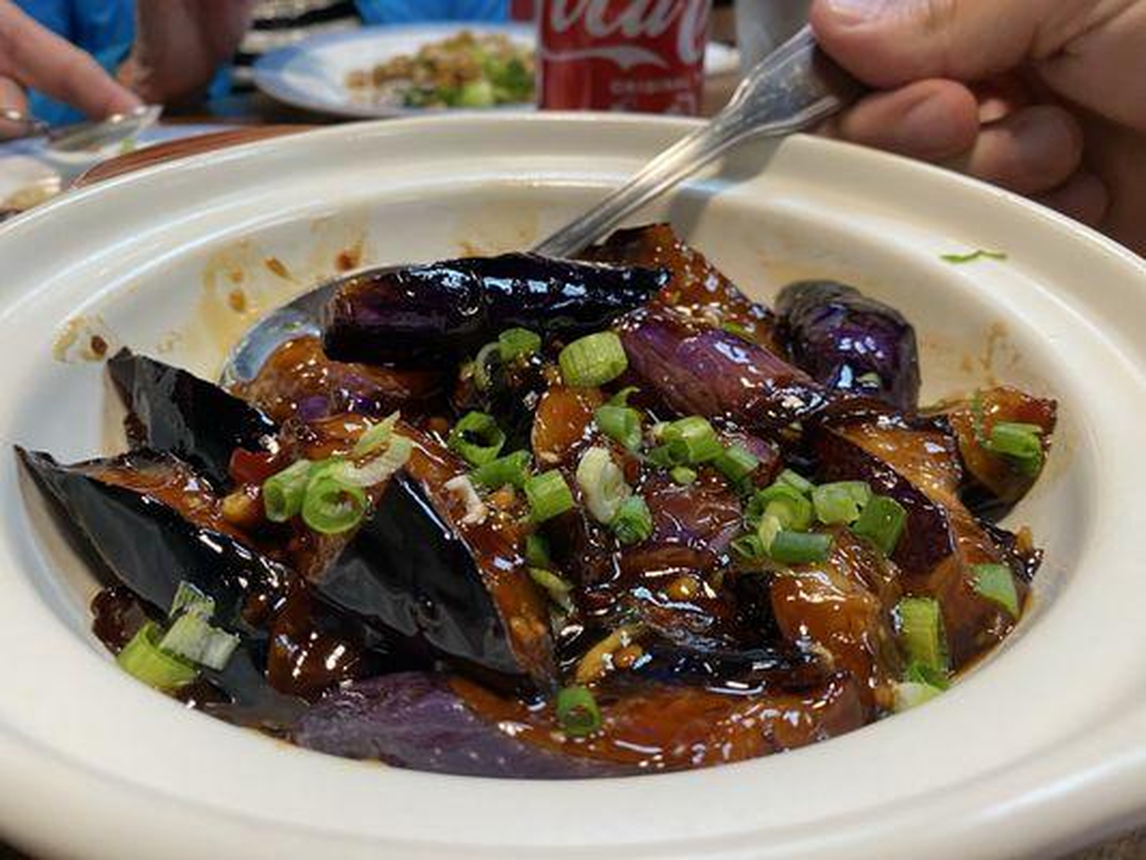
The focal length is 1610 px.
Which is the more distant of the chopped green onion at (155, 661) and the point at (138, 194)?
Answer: That's the point at (138, 194).
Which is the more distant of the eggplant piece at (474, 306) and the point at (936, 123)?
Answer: That's the point at (936, 123).
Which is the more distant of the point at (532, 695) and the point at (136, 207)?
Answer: That's the point at (136, 207).
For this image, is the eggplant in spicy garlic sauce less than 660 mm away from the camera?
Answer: yes
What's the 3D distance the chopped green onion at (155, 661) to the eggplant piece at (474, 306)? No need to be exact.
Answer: roughly 101 mm
